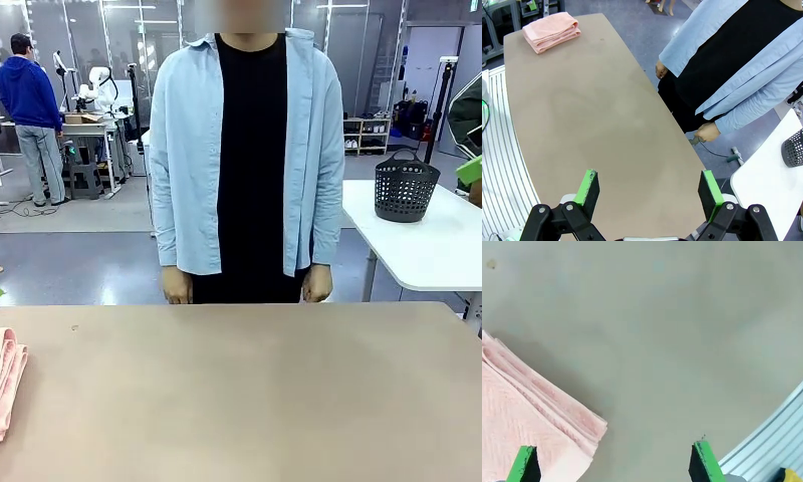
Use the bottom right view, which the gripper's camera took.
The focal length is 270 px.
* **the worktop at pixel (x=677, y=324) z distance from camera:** 43.1cm.
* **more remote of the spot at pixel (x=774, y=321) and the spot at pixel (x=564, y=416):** The spot at pixel (x=774, y=321).
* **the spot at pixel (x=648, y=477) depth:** 41.5cm.
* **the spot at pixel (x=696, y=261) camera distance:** 44.1cm.
